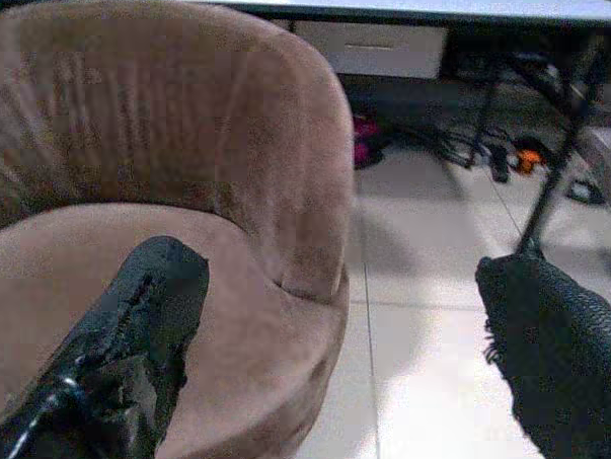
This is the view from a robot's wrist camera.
### Pick the farther one: the point at x=64, y=101 or the point at x=363, y=397.
the point at x=363, y=397

### Pick the farther one: the point at x=122, y=333 or the point at x=221, y=16.
the point at x=221, y=16

### The point at x=122, y=333 to the point at x=17, y=147, how far? Give it in metres. A rough figure will do.
0.84 meters

### the depth at the point at x=17, y=147? Give it in metres. A rough figure will do.
0.73 meters

### The point at x=99, y=95 is how far from the camera? Give it in metres. A rough figure will do.
0.73 meters

